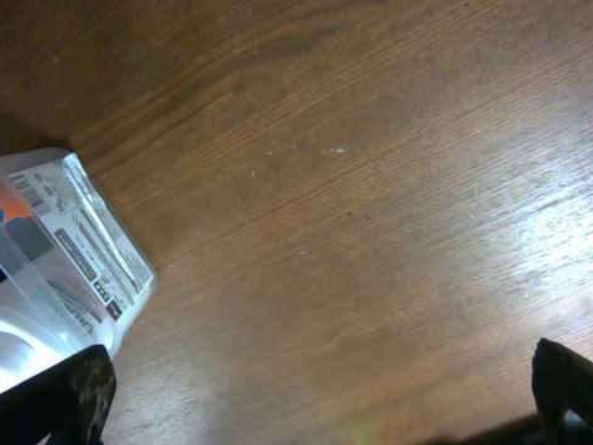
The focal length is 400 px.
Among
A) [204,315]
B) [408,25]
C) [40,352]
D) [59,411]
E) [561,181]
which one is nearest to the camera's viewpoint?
[59,411]

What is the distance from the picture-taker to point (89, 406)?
8.2cm

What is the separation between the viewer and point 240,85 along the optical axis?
0.766ft

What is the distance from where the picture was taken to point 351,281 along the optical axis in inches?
10.74

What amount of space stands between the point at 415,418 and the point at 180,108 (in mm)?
284

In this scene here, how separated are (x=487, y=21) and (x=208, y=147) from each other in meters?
0.17

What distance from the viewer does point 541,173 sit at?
239 millimetres

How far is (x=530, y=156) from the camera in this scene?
23.6 cm

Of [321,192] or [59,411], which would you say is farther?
[321,192]

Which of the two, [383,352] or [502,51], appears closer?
[502,51]

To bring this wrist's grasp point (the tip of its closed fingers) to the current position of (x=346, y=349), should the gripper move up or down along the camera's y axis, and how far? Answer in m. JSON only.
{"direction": "down", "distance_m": 0.058}

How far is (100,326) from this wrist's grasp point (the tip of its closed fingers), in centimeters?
14.7

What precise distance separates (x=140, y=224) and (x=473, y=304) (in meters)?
0.23

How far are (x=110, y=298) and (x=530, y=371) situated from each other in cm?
19.8

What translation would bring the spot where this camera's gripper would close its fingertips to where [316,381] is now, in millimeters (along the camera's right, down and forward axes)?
(13, 86, 210)

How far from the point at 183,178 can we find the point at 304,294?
0.11 metres

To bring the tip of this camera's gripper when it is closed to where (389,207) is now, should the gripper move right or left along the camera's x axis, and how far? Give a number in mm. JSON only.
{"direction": "right", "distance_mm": 57}

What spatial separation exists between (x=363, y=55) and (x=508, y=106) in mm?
89

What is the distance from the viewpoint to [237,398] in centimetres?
31.6

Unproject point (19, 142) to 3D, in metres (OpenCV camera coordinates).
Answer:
(-0.174, -0.050, 0.255)

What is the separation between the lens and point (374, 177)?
0.810 feet

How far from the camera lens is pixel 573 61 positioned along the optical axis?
21.6 cm

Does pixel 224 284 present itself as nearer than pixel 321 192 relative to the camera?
No

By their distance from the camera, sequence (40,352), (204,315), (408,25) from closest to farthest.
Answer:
(40,352)
(408,25)
(204,315)

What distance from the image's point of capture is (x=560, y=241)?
25.3cm

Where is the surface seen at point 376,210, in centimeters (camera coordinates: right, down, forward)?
(5.1, -0.7, 25.4)

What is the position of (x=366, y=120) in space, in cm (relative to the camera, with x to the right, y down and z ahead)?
(4.1, -6.0, 23.6)
